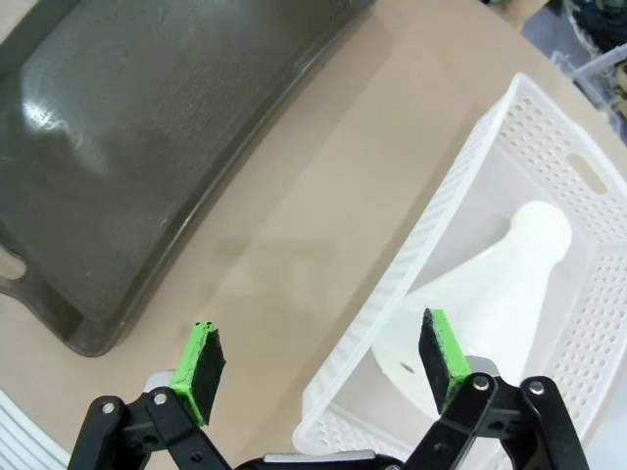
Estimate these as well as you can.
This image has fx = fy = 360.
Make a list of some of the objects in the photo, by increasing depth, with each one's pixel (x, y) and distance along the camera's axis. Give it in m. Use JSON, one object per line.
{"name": "white plastic scoop", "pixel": [492, 302], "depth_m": 0.198}
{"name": "dark gray tray", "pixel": [119, 118], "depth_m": 0.238}
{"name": "white plastic basket", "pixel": [349, 403], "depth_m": 0.250}

